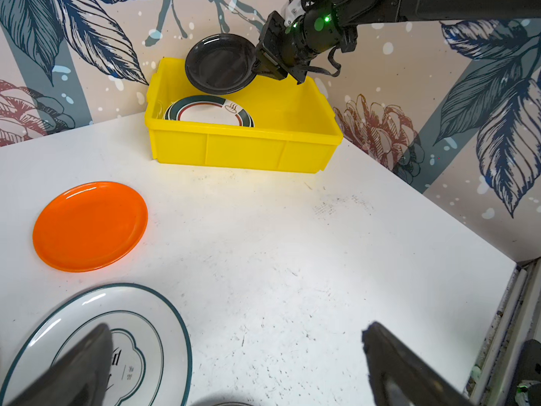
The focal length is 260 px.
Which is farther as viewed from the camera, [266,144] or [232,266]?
[266,144]

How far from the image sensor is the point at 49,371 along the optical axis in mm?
65

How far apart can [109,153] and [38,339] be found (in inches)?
12.26

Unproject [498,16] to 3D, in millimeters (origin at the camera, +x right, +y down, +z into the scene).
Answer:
(193, -151, 240)

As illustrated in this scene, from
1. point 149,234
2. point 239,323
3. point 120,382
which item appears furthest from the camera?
point 149,234

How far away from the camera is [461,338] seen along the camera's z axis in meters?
0.417

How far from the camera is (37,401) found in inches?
2.25

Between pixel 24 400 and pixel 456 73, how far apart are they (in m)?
0.692

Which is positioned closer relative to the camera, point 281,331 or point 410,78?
point 281,331

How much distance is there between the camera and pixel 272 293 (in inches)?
14.91

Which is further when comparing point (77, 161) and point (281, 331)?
point (77, 161)

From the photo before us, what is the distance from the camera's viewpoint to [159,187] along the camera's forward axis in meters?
0.440

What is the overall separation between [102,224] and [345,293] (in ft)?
1.247

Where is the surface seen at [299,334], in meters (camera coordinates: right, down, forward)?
(0.034, 0.161, 0.354)

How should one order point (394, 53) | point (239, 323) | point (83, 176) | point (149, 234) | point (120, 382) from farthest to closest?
1. point (394, 53)
2. point (83, 176)
3. point (149, 234)
4. point (239, 323)
5. point (120, 382)

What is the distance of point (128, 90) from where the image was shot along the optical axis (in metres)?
0.525

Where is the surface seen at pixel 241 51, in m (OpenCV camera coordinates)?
(-0.061, -0.293, 0.512)

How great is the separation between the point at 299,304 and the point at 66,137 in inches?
20.36

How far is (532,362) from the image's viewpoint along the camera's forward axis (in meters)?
0.414

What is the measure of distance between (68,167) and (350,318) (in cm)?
51.5

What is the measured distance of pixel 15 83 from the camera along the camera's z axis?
0.379 metres

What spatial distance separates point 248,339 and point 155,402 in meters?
0.119

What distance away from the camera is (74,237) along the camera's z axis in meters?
0.341
